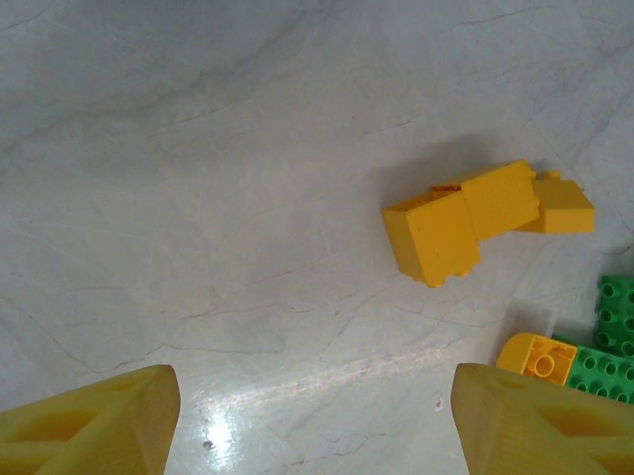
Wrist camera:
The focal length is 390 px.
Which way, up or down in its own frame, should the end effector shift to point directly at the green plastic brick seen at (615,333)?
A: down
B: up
A: down

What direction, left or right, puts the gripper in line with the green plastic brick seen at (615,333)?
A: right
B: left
A: right

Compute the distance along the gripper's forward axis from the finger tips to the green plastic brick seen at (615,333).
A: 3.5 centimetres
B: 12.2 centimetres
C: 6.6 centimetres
B: 12.2 centimetres

